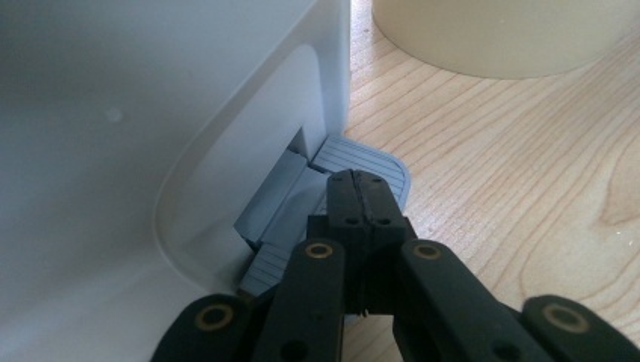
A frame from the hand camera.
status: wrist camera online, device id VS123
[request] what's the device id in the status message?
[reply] the device id is VS123.
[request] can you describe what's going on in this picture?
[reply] a black gripper is reaching down over a ridged grey pedal that sticks out of the base of a pale grey plastic container. the surface below has a light wood grain, and part of a rounded cream-coloured object shows at the top right.
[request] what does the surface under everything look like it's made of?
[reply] wood, or something wood-look
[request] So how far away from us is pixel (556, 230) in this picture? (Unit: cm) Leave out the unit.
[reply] 11.6
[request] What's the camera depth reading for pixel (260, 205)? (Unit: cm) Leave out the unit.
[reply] 10.8
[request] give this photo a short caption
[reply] black gripper over a grey pedal
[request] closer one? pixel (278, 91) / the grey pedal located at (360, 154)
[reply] pixel (278, 91)
